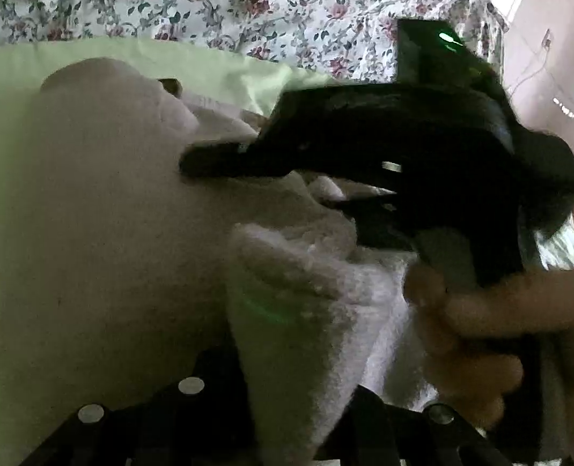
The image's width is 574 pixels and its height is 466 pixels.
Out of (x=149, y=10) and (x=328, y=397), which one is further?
(x=149, y=10)

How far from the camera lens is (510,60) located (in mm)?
953

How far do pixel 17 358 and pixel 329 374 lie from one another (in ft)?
0.378

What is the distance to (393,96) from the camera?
9.6cm

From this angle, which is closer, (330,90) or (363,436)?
(363,436)

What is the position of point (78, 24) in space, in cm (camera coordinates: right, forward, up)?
(-25.1, 28.7, 26.1)

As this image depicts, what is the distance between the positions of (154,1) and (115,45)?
76 mm

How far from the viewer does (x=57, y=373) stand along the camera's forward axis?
3.71 inches

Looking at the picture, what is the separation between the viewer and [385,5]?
1.505 ft

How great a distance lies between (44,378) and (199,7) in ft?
1.431

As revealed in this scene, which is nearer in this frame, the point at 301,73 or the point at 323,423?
the point at 323,423

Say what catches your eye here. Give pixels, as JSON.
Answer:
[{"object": "garment", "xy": [293, 333]}]

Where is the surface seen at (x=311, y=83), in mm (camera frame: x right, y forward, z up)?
(38, 449, 218)

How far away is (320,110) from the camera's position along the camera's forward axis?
100mm

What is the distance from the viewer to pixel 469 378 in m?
0.097

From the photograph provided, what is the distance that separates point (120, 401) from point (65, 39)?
423 mm

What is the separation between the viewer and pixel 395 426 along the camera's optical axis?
7.2cm

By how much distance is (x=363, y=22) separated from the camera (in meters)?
0.462
